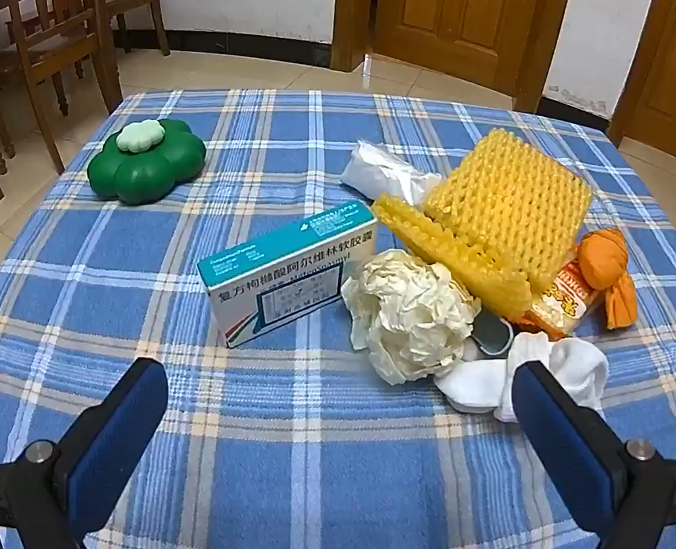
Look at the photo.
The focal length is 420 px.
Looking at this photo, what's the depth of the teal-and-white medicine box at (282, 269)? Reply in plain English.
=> The camera is separated from the teal-and-white medicine box at (282, 269) by 18.8 cm.
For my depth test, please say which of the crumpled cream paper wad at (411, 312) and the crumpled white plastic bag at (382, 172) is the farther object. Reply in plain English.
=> Of the crumpled cream paper wad at (411, 312) and the crumpled white plastic bag at (382, 172), the camera is farther from the crumpled white plastic bag.
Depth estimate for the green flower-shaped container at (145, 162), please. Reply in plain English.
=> Measured from the camera, the green flower-shaped container at (145, 162) is 26.7 cm away.
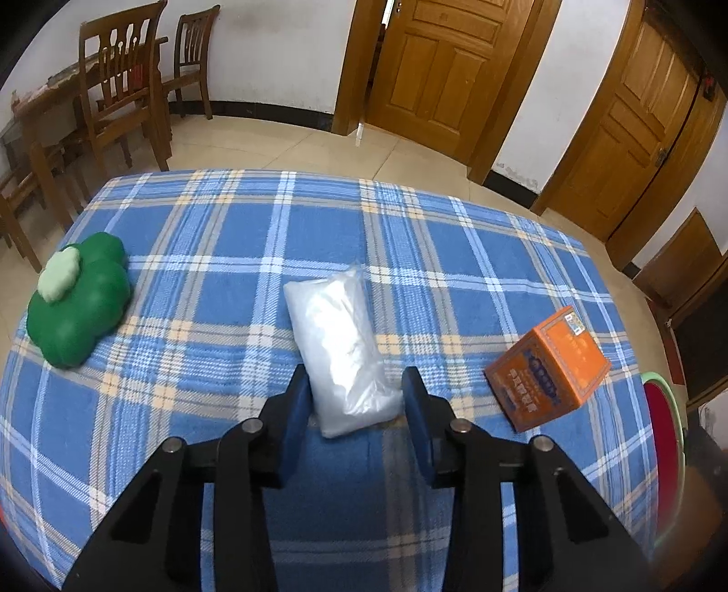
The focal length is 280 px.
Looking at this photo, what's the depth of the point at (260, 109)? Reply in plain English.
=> The camera is separated from the point at (260, 109) by 146.7 cm.
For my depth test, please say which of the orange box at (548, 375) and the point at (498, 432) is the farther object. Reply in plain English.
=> Of the orange box at (548, 375) and the point at (498, 432), the camera is farther from the point at (498, 432).
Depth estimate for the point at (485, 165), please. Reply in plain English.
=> Measured from the camera, the point at (485, 165) is 137.2 cm away.
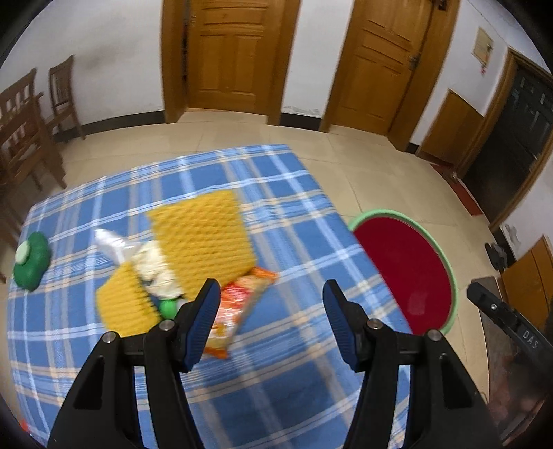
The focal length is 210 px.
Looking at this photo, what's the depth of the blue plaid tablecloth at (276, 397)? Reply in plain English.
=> The camera is separated from the blue plaid tablecloth at (276, 397) by 14.4 cm.
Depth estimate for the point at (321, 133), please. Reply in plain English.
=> Measured from the camera, the point at (321, 133) is 164.5 cm away.
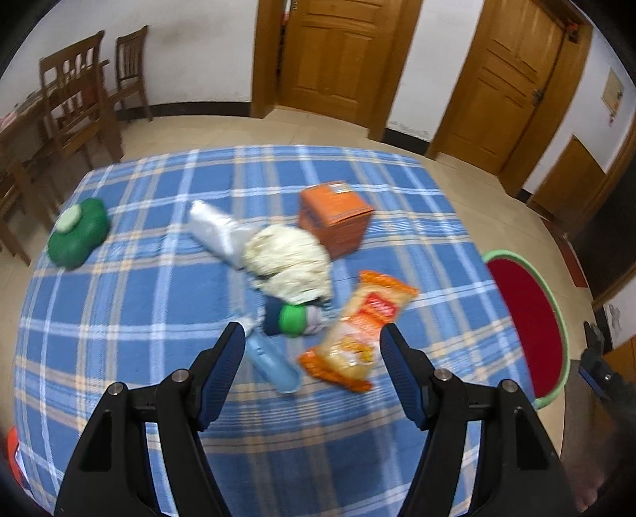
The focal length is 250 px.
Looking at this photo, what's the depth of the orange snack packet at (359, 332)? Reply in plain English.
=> The camera is separated from the orange snack packet at (359, 332) by 15.6 cm.
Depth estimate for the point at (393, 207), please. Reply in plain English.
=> Measured from the camera, the point at (393, 207) is 26.7 cm away.
